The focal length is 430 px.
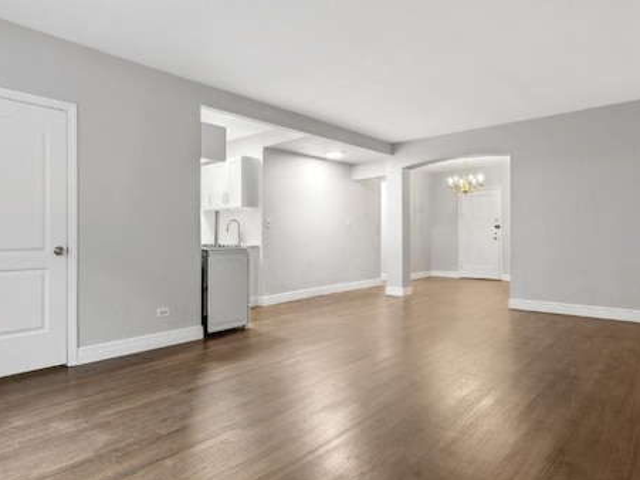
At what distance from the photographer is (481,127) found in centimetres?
625

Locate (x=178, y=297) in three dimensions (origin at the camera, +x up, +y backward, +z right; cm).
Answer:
(-56, -415, -139)

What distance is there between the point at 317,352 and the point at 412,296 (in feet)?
12.8

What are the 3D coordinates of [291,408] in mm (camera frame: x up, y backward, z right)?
(-1019, -2620, -176)

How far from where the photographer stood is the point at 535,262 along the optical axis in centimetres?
589

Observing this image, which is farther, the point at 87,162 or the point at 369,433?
the point at 87,162

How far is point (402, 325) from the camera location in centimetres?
500

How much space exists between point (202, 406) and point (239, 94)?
10.9 ft

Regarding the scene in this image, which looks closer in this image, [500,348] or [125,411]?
[125,411]

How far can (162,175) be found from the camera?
4.00 metres

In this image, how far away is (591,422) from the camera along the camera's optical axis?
2.47 meters

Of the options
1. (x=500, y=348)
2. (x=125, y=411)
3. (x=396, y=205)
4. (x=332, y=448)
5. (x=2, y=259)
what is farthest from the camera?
(x=396, y=205)

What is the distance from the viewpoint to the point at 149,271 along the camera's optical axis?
3.90 meters

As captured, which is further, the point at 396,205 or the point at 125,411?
the point at 396,205

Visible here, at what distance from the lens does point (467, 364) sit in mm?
3520

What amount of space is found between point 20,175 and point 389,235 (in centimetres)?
561

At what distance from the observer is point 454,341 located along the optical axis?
4265 millimetres

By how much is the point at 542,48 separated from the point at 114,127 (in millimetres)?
3716

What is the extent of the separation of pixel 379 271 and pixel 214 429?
697 centimetres

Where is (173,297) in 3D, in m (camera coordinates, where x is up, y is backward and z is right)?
(-0.55, -4.11, -1.42)

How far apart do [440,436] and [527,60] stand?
131 inches

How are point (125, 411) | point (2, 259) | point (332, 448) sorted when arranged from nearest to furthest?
point (332, 448) → point (125, 411) → point (2, 259)

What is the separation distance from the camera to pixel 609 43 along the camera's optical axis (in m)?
3.58
